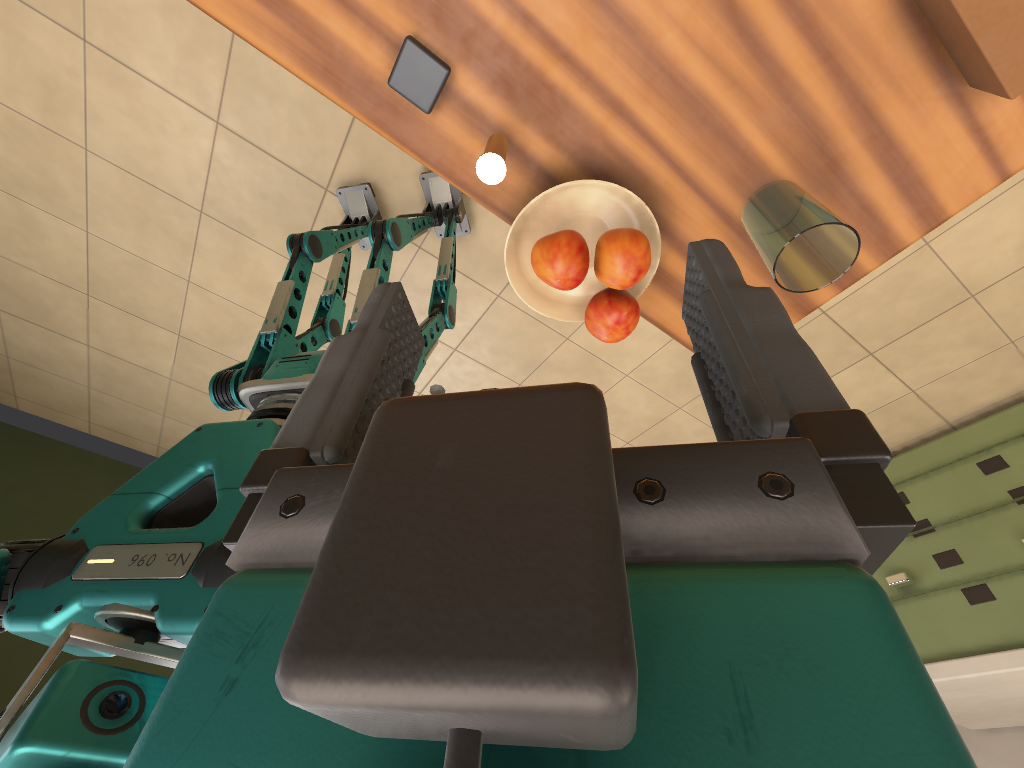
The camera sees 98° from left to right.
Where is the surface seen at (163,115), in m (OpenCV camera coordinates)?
(-1.017, -0.783, 1.287)

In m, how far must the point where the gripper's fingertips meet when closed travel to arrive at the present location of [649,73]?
0.401

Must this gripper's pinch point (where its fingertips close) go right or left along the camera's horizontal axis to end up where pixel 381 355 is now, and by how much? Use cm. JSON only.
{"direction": "left", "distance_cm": 4.9}

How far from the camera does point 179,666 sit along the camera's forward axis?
0.061 metres

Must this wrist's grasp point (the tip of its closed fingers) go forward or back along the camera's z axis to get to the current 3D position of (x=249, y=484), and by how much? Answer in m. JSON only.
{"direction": "back", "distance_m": 0.060}

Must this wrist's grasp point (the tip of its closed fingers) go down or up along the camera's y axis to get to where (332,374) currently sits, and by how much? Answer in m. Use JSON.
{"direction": "down", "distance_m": 0.028}

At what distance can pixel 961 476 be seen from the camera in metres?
1.827

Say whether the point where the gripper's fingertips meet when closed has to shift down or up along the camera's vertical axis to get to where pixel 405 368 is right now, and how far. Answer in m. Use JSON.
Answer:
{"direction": "down", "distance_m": 0.025}

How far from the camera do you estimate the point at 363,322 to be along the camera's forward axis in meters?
0.138

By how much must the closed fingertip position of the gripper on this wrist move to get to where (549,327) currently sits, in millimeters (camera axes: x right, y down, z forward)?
(137, -192, 1579)

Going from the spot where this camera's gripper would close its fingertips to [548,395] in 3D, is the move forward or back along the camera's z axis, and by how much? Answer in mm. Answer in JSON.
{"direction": "back", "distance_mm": 100}

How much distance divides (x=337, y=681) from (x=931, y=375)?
2444 mm

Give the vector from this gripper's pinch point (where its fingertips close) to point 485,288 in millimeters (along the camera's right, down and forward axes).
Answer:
(-108, -322, 1473)

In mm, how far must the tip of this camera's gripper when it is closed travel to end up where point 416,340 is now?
48

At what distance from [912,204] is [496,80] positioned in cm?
47.9

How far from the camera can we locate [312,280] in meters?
1.650

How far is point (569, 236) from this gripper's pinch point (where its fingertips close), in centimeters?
32.5

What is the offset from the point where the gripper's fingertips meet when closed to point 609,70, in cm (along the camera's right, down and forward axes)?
(8.4, -27.3, 27.1)

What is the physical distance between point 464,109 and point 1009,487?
241.8 cm

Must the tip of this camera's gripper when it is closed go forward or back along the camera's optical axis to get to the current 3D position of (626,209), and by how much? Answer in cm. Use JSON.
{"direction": "forward", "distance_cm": 34.7}
